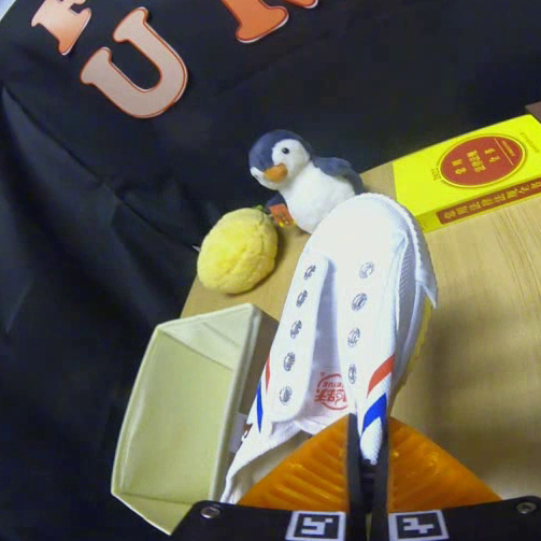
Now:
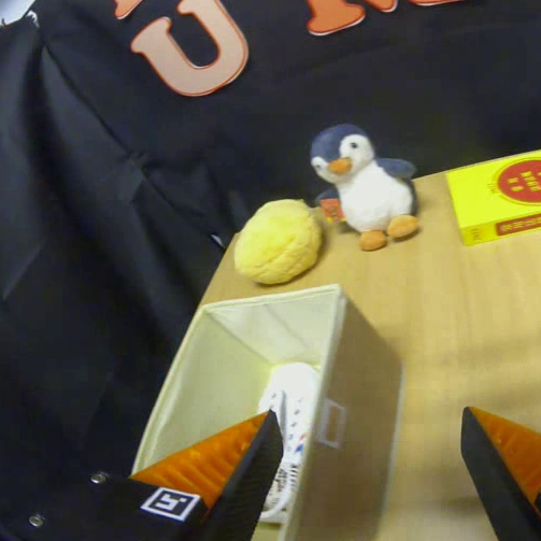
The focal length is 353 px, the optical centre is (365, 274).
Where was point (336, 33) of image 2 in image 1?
[264, 38]
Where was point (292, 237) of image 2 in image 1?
[243, 247]
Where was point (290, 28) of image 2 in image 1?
[220, 40]
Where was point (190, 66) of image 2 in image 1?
[138, 89]
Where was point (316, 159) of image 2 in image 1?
[253, 169]
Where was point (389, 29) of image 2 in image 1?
[317, 24]
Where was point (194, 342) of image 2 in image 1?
[152, 360]
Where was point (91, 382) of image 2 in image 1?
[98, 399]
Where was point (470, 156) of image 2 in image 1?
[420, 141]
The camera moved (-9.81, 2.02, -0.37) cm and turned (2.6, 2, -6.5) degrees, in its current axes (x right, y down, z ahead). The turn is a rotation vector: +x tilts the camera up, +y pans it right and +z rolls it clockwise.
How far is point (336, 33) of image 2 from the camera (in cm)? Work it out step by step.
Same point in image 1: (264, 38)
Lens distortion: too large to triangulate
Estimated depth ≈ 54.7 cm
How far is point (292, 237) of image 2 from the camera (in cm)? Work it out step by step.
Same point in image 1: (243, 247)
Lens distortion: too large to triangulate
Estimated depth ≈ 56.4 cm
